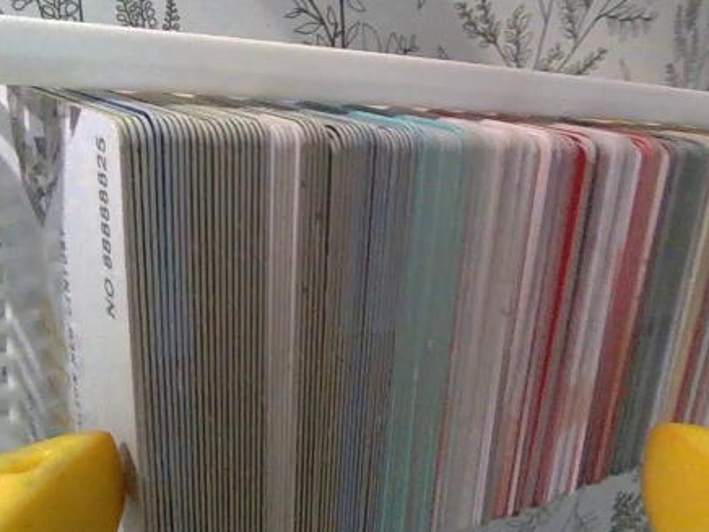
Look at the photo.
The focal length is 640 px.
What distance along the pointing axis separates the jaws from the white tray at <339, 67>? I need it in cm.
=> 3.7
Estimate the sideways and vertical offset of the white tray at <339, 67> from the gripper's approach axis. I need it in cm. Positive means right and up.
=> -0.7, 4.9
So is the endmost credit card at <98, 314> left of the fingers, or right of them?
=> left
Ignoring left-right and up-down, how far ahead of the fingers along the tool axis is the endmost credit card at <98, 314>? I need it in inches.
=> 0.4
